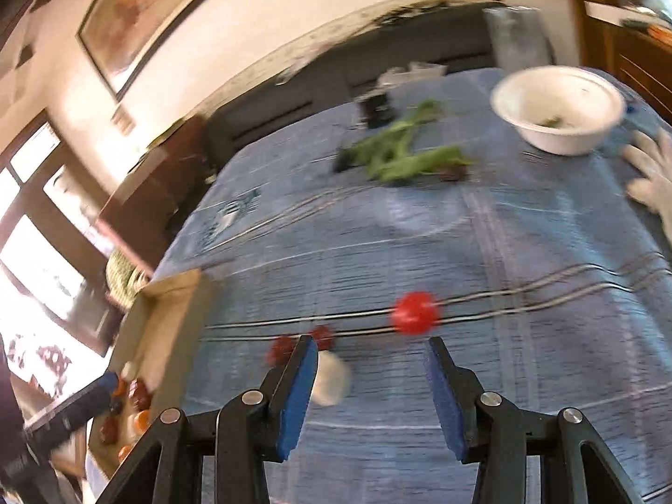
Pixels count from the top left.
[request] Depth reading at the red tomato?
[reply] 18.5 centimeters.
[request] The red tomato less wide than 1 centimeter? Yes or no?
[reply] No.
